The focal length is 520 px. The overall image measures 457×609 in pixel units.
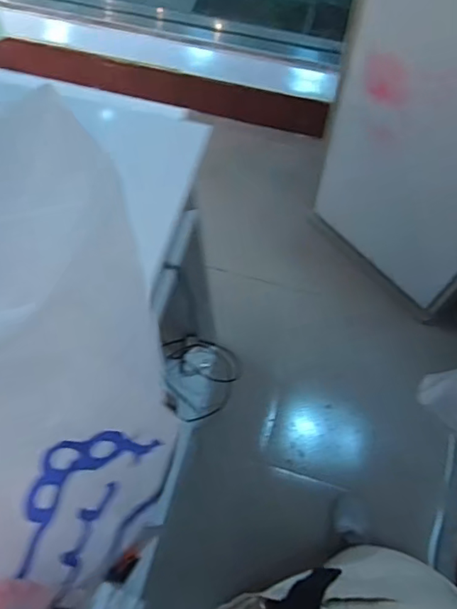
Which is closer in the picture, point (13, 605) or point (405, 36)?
point (13, 605)

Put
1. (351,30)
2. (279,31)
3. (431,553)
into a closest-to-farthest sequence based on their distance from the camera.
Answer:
1. (351,30)
2. (431,553)
3. (279,31)

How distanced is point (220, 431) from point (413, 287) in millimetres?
669

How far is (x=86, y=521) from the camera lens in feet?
1.037

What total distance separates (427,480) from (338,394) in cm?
30.2

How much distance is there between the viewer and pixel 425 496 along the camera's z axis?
1337mm

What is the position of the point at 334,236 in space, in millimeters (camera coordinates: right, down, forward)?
(301, -193, 1488)

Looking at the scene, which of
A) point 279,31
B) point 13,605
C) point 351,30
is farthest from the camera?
point 279,31

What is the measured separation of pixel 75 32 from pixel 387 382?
1.390 meters

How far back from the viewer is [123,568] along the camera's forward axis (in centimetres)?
111.7

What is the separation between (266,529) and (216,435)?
287 mm

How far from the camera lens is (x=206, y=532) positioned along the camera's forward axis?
1.477 meters

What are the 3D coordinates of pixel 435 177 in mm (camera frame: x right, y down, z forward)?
(442, -273, 1115)

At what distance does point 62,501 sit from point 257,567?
1.367m

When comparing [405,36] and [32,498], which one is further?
[405,36]

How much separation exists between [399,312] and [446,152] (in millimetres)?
488

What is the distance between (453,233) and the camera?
3.798 ft

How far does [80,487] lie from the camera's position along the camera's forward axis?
0.999 feet

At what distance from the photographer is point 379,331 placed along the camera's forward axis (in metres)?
1.449

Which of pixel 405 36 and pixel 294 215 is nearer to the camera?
pixel 405 36

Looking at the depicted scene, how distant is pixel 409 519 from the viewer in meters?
1.335

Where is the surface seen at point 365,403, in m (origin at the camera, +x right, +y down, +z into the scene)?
(0.374, 0.269, 1.445)

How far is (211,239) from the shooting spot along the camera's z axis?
154.5 cm
